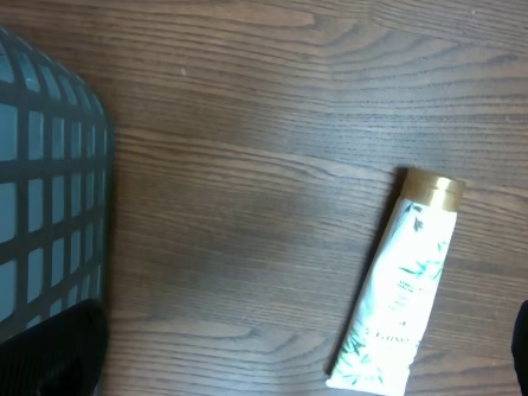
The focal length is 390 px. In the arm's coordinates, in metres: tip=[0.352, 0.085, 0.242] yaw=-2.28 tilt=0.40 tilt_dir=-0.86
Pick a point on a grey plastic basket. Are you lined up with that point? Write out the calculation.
Grey plastic basket: pixel (20, 145)
Where the gripper would land: (285, 208)
Gap right in the picture ≈ -0.128 m
Gap up in the picture ≈ 0.047 m
Picture right, in the arm's axes = (cos(yaw), sin(yaw)) = (cos(-2.28), sin(-2.28)) = (-0.651, -0.759)
Picture up, in the arm's axes = (-sin(yaw), cos(yaw)) = (0.759, -0.651)
Move = gap right · picture right + gap up · picture up = -0.128 · (-0.651, -0.759) + 0.047 · (0.759, -0.651) = (0.119, 0.067) m
New position = tip + move = (0.352, 0.085) + (0.119, 0.067) = (0.471, 0.152) m
Distance to move = √(0.119² + 0.067²) = 0.137 m
Lined up (within 0.02 m)? 0.137 ≥ 0.02, so no
